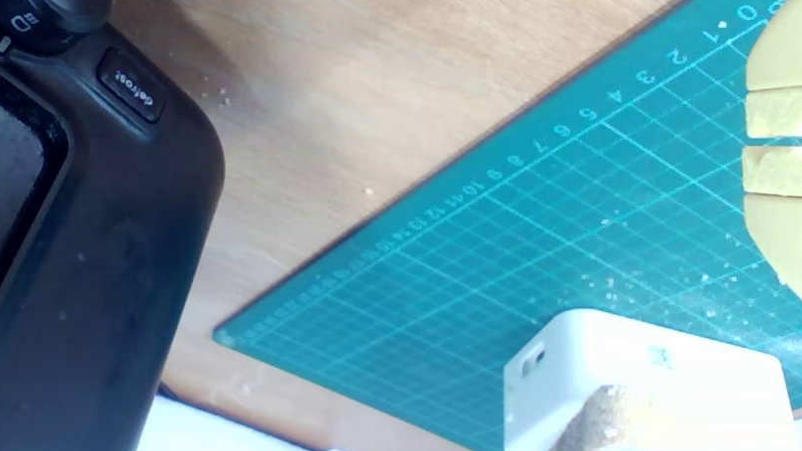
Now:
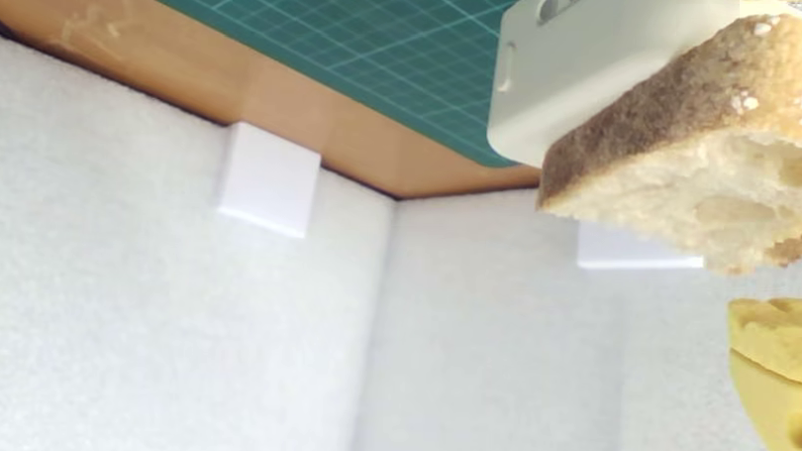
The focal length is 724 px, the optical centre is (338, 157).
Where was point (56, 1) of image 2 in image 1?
[213, 373]
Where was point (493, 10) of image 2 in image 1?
[498, 364]
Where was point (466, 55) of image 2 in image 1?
[489, 392]
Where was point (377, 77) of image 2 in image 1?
[432, 410]
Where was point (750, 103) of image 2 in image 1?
[614, 430]
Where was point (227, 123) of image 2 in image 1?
out of view
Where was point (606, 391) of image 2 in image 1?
out of view
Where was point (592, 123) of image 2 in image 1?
[559, 441]
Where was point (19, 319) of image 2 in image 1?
out of view
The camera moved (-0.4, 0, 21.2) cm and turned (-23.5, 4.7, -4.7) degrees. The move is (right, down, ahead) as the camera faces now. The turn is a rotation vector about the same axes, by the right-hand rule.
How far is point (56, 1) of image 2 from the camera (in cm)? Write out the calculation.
Match in image 1: (213, 373)
Lens distortion: small
Without the rotation = (213, 373) rotated by (23.5, -4.7, 4.7) degrees = (150, 58)
Shift in x = 150 - 56 = 94 px
Pixels from centre = 150 - 338 = -188 px
Depth = (focal length × move right - pixels from centre × move ahead) / shift = (724 × (-0.4) - (-188) × 21.2) / 94 = (-289.6 - (-3985.6)) / 94 = 3696 / 94 = 39.3 cm
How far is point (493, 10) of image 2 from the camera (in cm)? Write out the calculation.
Match in image 1: (498, 364)
Lens distortion: small
Without the rotation = (498, 364) rotated by (23.5, -4.7, 4.7) degrees = (427, 70)
Shift in x = 427 - 493 = -66 px
Pixels from centre = 427 - 338 = 89 px
Depth = (focal length × move right - pixels from centre × move ahead) / shift = (724 × (-0.4) - 89 × 21.2) / (-66) = (-289.6 - 1886.8) / (-66) = -2176.4 / (-66) = 33.0 cm
